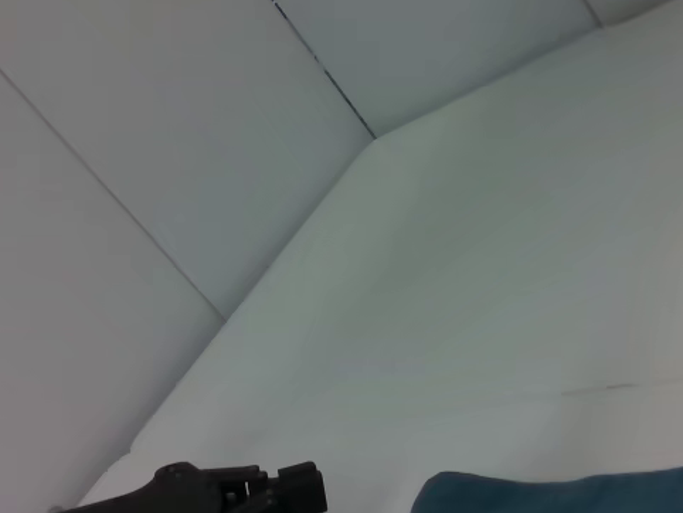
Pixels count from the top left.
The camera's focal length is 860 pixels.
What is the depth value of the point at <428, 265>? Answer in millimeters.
Roughly 775 millimeters.
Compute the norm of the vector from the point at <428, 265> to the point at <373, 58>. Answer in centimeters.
Roughly 48.9 centimeters.
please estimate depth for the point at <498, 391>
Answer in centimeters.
Roughly 54.5 centimeters.
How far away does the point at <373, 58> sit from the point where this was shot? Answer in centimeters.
Roughly 117.4 centimeters.
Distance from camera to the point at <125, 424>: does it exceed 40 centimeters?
Yes.
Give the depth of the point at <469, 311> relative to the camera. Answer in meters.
Roughly 0.656 meters.
